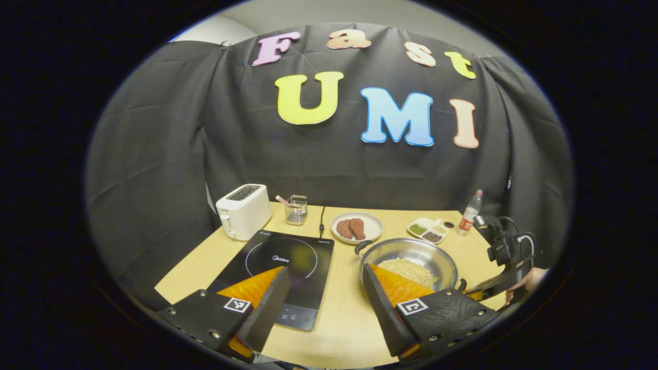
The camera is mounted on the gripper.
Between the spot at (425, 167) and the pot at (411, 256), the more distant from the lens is the spot at (425, 167).
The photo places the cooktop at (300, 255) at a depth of 45.4 centimetres.
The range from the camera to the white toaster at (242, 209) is 53.4 centimetres.
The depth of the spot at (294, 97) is 69.4 centimetres.
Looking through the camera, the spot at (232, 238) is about 57.9 centimetres away.
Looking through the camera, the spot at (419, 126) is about 68.2 centimetres away.
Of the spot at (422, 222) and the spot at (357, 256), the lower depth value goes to the spot at (357, 256).
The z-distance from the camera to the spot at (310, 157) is 80.9 centimetres.
